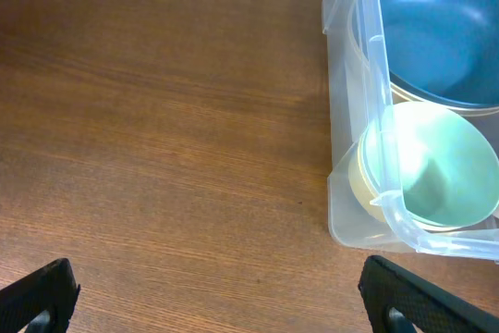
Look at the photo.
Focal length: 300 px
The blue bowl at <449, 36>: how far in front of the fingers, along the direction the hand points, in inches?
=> approximately 13.3 in
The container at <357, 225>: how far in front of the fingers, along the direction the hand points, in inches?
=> approximately 6.4 in
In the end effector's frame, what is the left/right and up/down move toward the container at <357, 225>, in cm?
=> right 13.0 cm, down 10.4 cm
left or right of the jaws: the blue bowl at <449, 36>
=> right
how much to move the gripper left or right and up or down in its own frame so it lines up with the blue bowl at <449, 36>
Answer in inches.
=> right 11.2 in, up 2.2 in
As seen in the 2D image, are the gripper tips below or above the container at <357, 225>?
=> below
